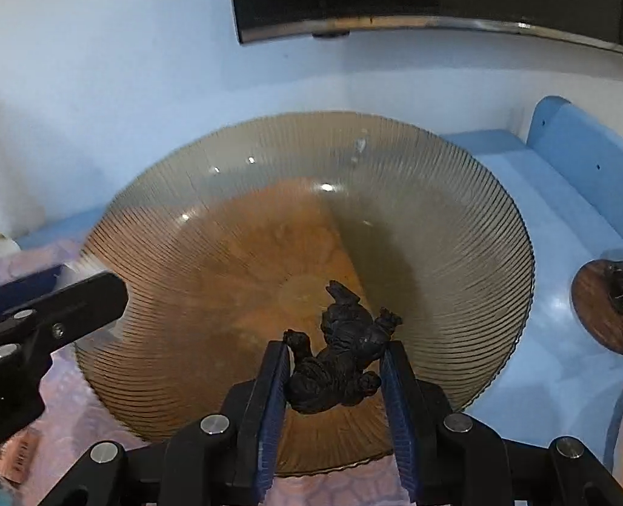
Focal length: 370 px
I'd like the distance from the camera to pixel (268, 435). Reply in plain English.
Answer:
In camera coordinates, pixel (268, 435) has a depth of 8 centimeters.
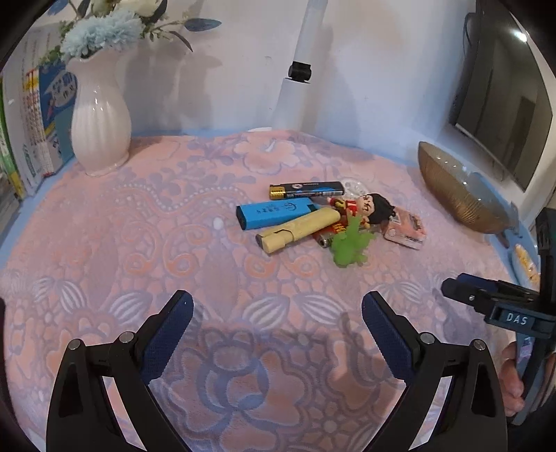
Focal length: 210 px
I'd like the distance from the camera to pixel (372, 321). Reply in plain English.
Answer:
In camera coordinates, pixel (372, 321) has a depth of 9 centimeters.
